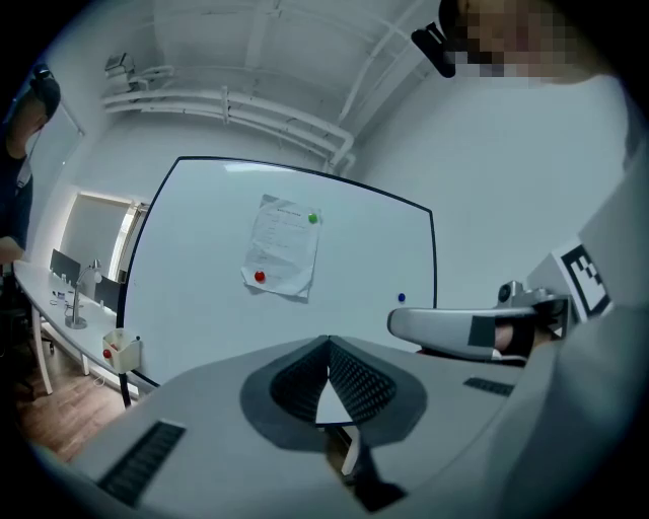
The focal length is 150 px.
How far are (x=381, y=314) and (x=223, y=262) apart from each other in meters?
0.521

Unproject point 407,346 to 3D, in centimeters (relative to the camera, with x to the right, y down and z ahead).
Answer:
(28.8, 30.2, 46.0)

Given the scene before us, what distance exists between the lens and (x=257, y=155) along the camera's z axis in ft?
4.369

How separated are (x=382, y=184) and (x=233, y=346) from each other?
5.171ft

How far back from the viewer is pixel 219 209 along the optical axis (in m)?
0.436

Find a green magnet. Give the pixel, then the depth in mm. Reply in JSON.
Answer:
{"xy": [312, 217], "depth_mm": 491}

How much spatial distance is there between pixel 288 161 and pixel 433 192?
4.537 feet

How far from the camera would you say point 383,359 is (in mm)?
70

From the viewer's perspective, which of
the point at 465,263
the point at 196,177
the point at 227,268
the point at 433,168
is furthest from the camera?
the point at 433,168

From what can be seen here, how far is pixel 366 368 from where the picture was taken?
0.220ft

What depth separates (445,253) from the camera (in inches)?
27.51

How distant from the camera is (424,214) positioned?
614 mm

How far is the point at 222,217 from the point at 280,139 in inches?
62.70

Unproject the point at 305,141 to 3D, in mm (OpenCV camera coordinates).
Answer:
(-214, -1319, 1437)

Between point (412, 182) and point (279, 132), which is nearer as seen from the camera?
point (412, 182)

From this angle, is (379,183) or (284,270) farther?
(379,183)

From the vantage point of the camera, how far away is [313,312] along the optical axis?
0.431m

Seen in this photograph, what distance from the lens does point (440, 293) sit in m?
0.680
